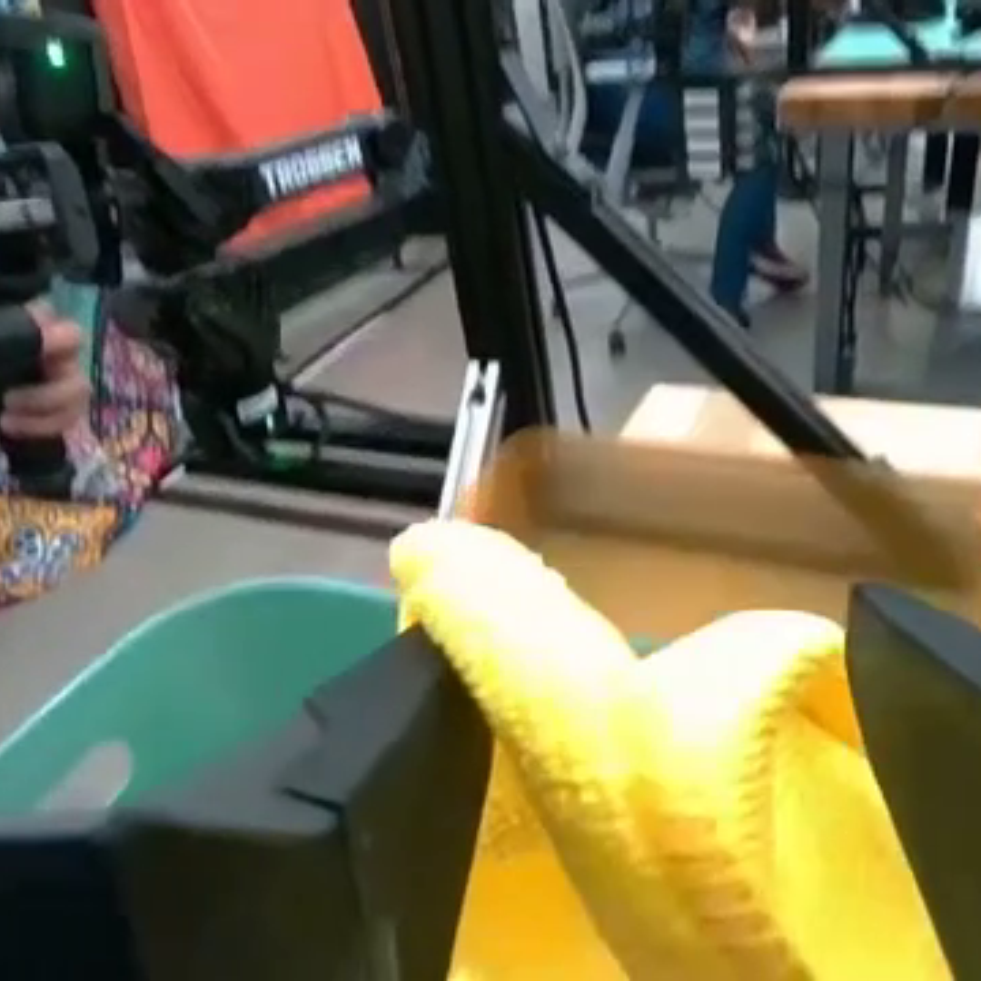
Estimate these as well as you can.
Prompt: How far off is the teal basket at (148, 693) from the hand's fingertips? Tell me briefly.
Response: About 262 mm.

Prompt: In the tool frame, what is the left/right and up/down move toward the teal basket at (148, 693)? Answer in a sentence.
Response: Move the gripper 162 mm left and 121 mm down.

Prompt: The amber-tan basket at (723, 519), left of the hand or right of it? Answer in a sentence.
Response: I'd say right.

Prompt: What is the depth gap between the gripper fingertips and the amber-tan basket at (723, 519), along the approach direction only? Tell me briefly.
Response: 331 mm in the pointing direction.

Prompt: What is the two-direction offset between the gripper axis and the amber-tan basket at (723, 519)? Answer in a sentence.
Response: It's 64 mm right and 123 mm down.

